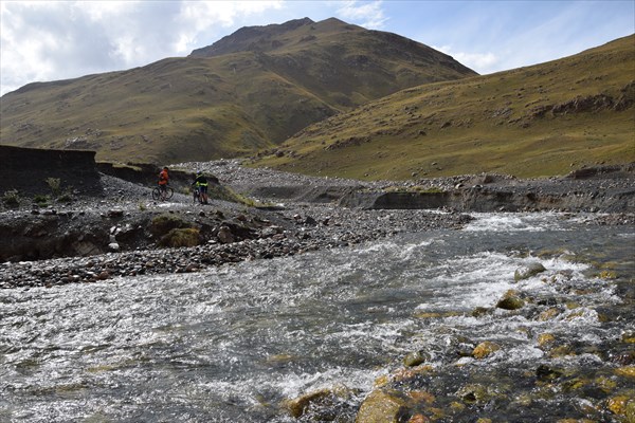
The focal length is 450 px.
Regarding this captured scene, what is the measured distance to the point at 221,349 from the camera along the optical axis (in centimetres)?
1247

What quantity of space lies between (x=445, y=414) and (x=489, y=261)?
48.0 feet

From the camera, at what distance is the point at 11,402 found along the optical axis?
966 centimetres

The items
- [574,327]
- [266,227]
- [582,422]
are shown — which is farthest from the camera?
[266,227]

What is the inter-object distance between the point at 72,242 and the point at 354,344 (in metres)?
19.4

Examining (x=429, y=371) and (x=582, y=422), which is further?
(x=429, y=371)

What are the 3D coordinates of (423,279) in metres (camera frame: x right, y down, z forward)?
(4.48, 2.88, 19.00)

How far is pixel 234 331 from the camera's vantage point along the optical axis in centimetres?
1386

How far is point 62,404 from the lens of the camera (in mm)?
9547

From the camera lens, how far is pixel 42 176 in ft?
110

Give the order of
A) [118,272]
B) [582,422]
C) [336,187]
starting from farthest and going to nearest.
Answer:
[336,187] > [118,272] > [582,422]

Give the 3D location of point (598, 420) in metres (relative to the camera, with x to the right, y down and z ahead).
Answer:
(4.88, 3.63, 7.84)

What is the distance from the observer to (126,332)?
13.8 metres

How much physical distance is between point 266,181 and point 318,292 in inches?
2447

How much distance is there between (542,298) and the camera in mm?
14656

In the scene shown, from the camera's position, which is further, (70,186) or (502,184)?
(502,184)

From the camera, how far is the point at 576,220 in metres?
32.8

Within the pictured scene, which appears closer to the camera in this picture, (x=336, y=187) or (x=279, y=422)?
(x=279, y=422)

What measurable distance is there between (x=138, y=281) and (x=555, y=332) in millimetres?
16226

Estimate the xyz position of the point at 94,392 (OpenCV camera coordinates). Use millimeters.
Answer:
(-4963, 4043, 10047)

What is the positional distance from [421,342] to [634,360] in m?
4.65

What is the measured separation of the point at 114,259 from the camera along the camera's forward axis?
22609 mm

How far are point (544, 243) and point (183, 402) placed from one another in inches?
853
